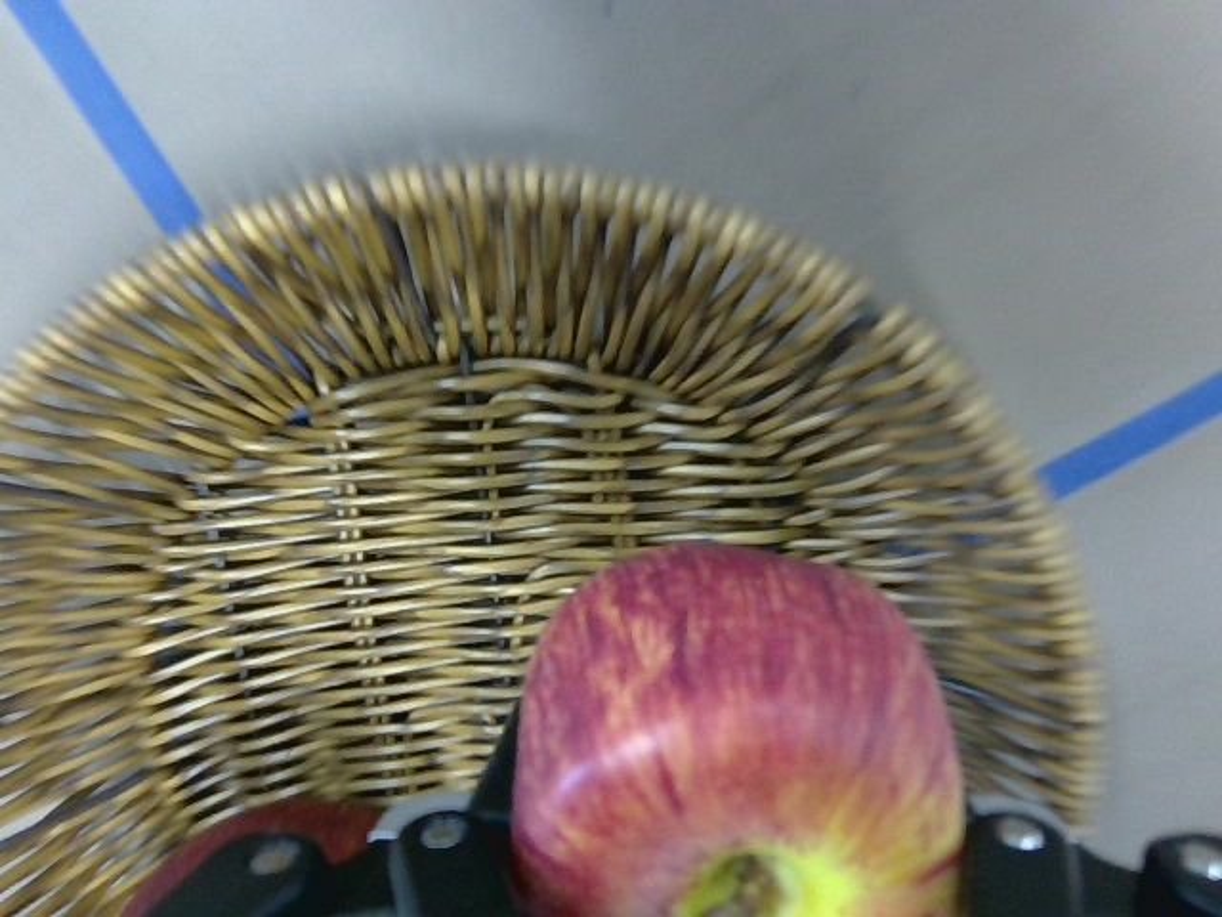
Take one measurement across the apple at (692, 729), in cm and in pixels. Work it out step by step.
True size: about 5.6 cm
Endpoints: (520, 729), (951, 729)
Apparent size = 951 - 520 = 431 px
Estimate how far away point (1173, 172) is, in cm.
20.3
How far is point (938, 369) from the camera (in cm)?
17.5
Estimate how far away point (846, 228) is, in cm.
20.5
